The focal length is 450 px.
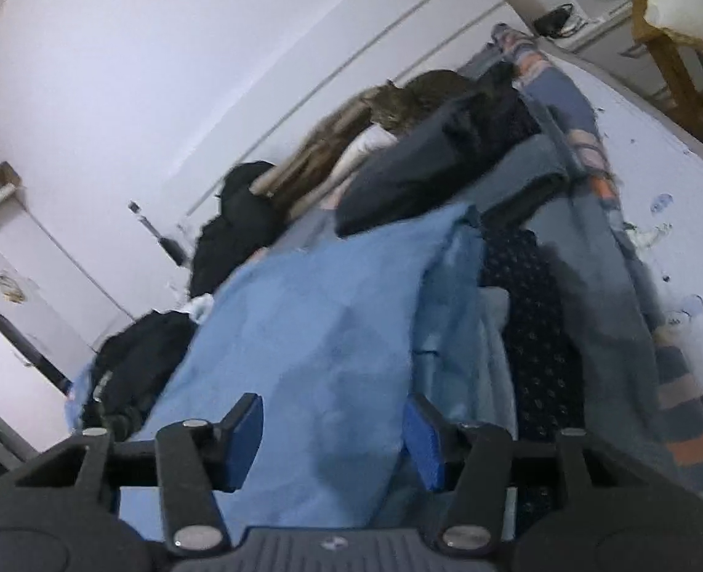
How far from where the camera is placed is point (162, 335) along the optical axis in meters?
1.160

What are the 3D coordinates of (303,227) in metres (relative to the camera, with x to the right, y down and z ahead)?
(-0.130, -0.158, 1.245)

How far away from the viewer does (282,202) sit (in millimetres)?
1477

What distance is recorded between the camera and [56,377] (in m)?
2.065

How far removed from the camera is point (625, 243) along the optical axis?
38.0cm

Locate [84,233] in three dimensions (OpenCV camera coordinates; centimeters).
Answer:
(-157.6, -32.0, 239.5)

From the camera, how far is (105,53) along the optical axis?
171.3cm

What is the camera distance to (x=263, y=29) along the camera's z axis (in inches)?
60.33

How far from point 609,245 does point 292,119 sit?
1483 mm

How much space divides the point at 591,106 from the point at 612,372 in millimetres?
577

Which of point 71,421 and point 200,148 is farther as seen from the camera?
point 200,148

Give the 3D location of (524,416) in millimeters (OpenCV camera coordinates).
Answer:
(95, 71, 235)

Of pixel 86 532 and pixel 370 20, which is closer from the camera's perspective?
pixel 86 532

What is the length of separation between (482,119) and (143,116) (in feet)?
5.969

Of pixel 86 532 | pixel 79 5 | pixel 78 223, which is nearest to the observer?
pixel 86 532

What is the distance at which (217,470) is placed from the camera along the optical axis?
91 millimetres

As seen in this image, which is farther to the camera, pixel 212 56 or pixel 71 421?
pixel 212 56

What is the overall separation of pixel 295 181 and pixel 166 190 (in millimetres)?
920

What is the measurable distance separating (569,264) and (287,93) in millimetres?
1482

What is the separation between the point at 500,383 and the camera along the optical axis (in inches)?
9.54

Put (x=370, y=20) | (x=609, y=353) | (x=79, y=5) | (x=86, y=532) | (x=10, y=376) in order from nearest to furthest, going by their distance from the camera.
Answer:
(x=86, y=532) < (x=609, y=353) < (x=370, y=20) < (x=79, y=5) < (x=10, y=376)

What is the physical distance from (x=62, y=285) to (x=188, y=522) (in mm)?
2945

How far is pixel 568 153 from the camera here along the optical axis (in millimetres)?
483
